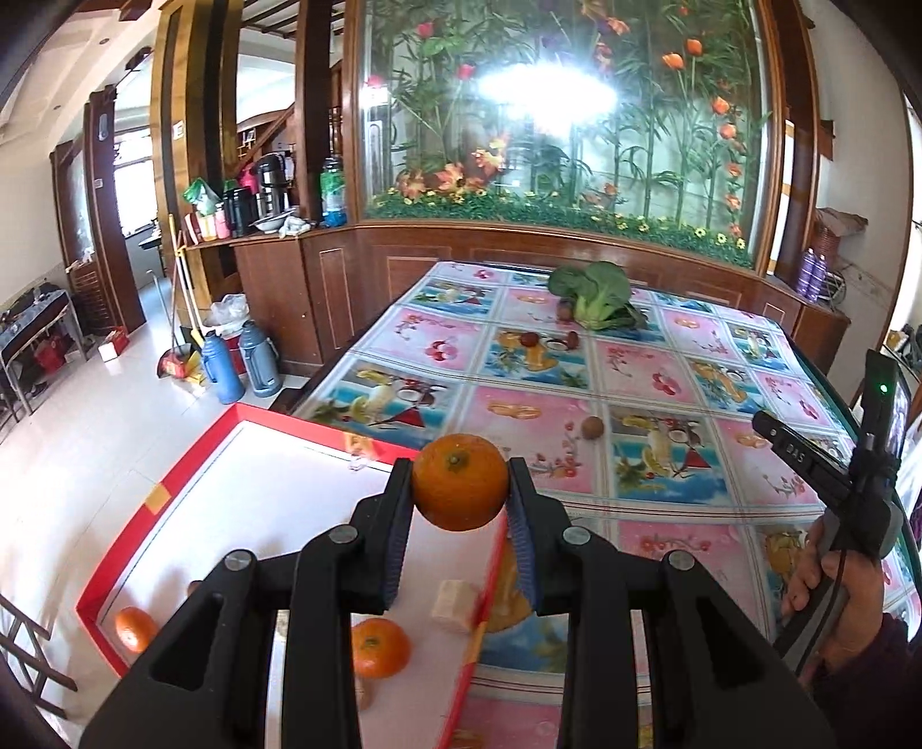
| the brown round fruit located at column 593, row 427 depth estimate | 31.2 centimetres |
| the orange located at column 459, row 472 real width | 3.0 centimetres |
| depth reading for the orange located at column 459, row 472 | 10.4 centimetres |
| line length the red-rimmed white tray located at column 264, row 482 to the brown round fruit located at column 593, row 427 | 29.4 centimetres |
